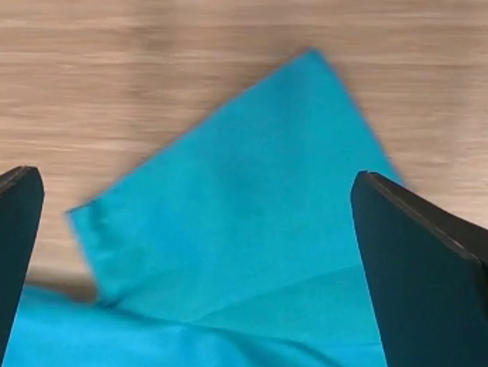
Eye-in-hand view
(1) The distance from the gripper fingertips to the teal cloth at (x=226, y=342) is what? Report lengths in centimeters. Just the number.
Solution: 14.1
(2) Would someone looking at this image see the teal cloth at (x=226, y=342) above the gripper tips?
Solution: no
